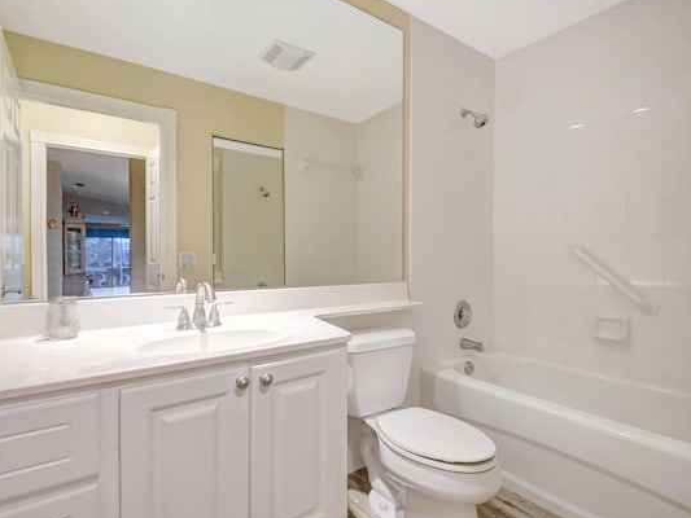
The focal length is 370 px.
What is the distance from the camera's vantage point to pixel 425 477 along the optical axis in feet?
3.90

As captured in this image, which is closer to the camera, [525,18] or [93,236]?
[93,236]

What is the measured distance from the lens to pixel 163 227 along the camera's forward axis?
139 centimetres

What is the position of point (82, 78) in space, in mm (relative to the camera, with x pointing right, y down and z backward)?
(-882, -607, -1247)

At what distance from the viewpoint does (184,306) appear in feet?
4.57

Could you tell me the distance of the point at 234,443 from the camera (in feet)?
3.36

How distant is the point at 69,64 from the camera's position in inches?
48.3

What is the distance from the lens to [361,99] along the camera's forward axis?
6.31 feet

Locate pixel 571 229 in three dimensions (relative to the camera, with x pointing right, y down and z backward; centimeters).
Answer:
(126, -16, -203)

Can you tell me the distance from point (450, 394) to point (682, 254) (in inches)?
49.1

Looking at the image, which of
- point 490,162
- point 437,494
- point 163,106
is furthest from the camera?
point 490,162

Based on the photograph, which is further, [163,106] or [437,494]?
[163,106]

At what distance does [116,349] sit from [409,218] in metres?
1.44

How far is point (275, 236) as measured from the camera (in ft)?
5.51

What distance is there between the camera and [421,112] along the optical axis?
2.01m

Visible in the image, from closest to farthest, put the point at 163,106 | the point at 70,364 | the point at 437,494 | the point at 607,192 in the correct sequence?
the point at 70,364 < the point at 437,494 < the point at 163,106 < the point at 607,192

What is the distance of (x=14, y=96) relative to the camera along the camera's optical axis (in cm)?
116

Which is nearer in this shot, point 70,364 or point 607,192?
point 70,364

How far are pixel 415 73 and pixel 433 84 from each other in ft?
0.46

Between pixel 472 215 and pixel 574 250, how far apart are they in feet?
1.91

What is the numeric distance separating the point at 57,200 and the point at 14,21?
55 cm

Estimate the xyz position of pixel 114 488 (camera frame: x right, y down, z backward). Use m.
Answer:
(-0.54, 0.54, -0.86)

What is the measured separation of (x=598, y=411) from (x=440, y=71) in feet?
6.62
